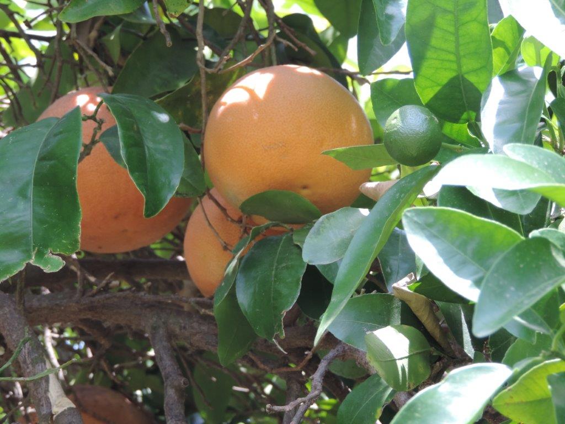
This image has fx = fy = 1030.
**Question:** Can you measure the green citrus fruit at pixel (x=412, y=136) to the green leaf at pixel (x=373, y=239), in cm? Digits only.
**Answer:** 8.0

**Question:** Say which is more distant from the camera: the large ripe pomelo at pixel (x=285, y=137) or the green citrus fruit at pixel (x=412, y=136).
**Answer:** large ripe pomelo

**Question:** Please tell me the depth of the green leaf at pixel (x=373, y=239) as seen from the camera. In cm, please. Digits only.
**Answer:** 59.7

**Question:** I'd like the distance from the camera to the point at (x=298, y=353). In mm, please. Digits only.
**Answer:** 889

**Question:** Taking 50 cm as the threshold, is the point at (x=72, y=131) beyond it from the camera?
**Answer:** Yes

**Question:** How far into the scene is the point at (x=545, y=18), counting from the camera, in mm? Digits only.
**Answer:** 635

